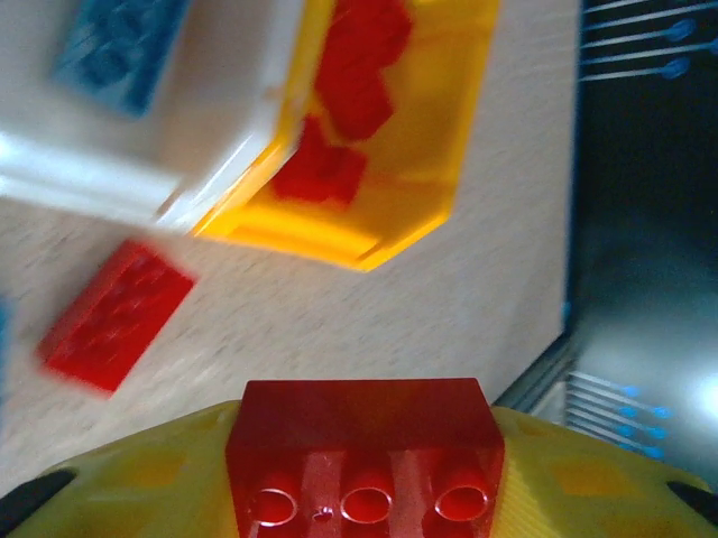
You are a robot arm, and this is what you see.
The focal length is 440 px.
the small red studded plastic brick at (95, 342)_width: 3.6 cm
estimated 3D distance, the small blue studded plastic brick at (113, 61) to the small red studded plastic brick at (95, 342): 11.3 cm
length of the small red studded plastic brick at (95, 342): 6.0 cm
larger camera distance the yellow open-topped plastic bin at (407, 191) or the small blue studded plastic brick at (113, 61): the yellow open-topped plastic bin
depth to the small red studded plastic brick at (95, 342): 18.1 cm
